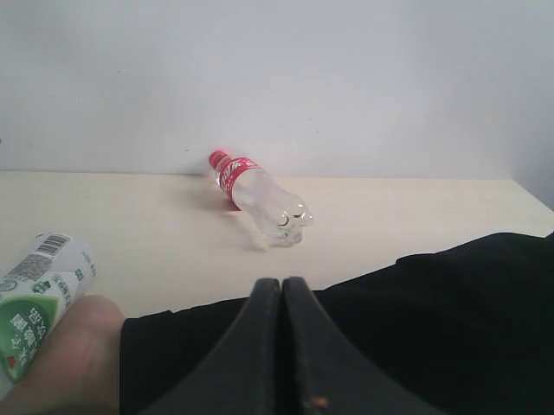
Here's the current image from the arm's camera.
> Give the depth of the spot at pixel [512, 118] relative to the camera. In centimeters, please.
From the lens, the spot at pixel [512, 118] is about 67cm away.
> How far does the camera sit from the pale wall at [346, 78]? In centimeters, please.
The estimated depth of the pale wall at [346, 78] from the camera is 63cm.
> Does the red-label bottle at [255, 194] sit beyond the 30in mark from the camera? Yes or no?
no
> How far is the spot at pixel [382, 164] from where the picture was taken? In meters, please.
The camera sees the spot at pixel [382, 164] at a depth of 0.71m.
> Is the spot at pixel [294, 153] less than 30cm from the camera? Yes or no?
no
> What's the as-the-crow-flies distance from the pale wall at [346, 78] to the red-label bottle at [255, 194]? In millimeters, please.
distance from the pale wall at [346, 78] to the red-label bottle at [255, 194] is roughly 228mm
